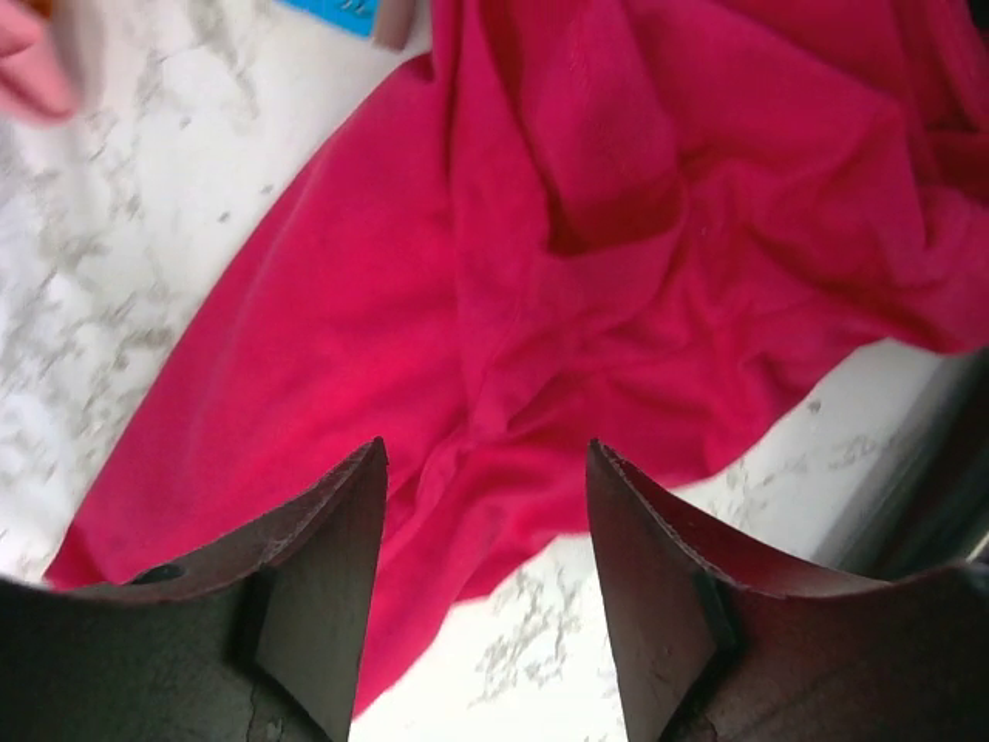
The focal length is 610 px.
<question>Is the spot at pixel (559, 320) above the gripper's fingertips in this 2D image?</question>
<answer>Yes.</answer>
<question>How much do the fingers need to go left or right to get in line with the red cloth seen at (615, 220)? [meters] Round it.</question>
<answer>Close to 0.04 meters to the right.</answer>
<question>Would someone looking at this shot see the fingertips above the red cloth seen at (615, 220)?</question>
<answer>No.</answer>
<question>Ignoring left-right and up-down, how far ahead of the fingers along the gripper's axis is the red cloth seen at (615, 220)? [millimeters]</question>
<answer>The red cloth seen at (615, 220) is 82 millimeters ahead.</answer>
